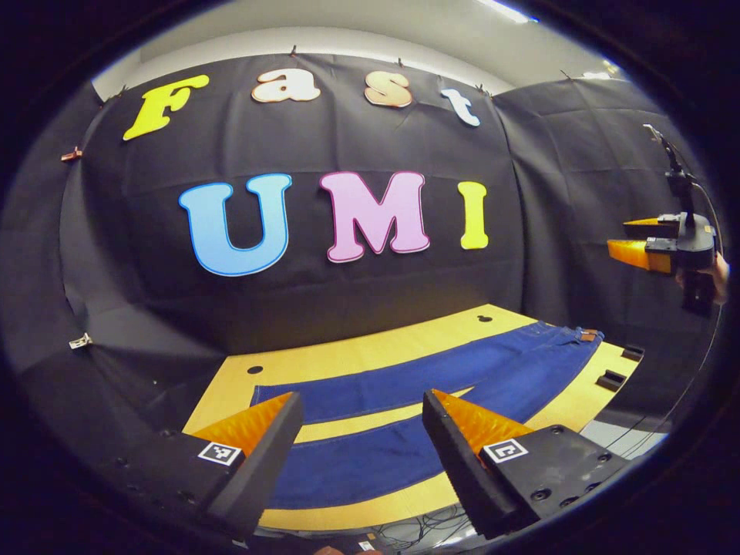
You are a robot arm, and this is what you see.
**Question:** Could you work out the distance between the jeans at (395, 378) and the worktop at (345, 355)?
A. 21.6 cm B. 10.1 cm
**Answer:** A

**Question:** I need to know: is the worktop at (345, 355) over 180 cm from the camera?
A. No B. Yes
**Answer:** A

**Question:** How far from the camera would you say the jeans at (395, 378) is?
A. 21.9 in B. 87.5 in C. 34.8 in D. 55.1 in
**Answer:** A

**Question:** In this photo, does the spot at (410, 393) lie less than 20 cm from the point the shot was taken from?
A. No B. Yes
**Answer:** A

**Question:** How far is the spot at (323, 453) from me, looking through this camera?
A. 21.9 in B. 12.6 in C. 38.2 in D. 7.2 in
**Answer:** B

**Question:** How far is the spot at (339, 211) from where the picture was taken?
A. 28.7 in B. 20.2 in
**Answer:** A

